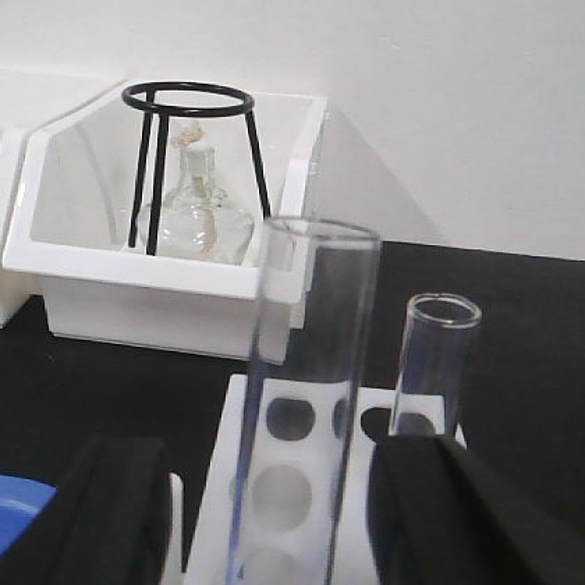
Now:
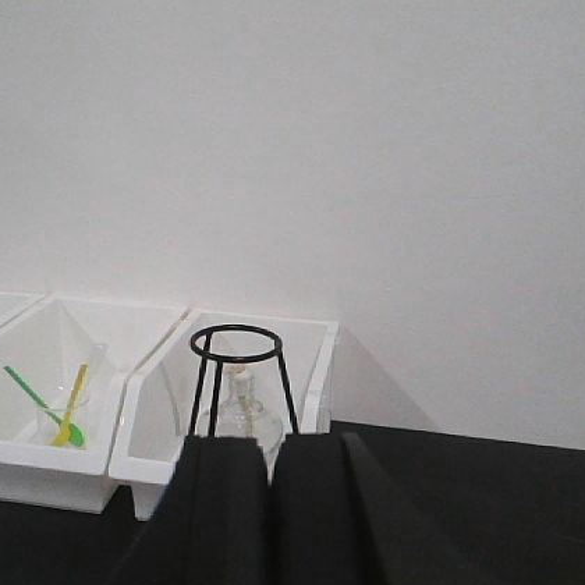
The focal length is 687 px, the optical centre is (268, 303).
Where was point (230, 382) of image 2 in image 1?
[181, 156]
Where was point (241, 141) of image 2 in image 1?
out of view
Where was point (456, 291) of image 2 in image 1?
[485, 51]
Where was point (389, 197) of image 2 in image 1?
out of view
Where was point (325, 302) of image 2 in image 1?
[309, 70]
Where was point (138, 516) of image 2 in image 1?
[53, 329]
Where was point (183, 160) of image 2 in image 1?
out of view
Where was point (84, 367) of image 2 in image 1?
out of view
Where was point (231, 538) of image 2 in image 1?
on the gripper
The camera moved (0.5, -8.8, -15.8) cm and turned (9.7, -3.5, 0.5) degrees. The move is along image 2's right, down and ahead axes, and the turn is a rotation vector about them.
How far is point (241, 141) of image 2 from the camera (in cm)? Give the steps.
Match in image 1: out of view, so can't triangulate
Depth by eye ≈ 67.3 cm
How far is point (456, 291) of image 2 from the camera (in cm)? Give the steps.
Match in image 1: (485, 51)
Lens distortion: small
Corrected for the turn = (485, 51) rotated by (-9.7, 3.5, -0.5) degrees = (519, 171)
Parallax in y = 171 - 291 = -120 px
Pixels from centre = 171 - 303 = -132 px
Depth = (focal length * move down - pixels from centre * move ahead) / parallax = (687 * (-8.8) - (-132) * (-15.8)) / (-120) = (-6045.6 - 2085.6) / (-120) = -8131.2 / (-120) = 67.8 cm
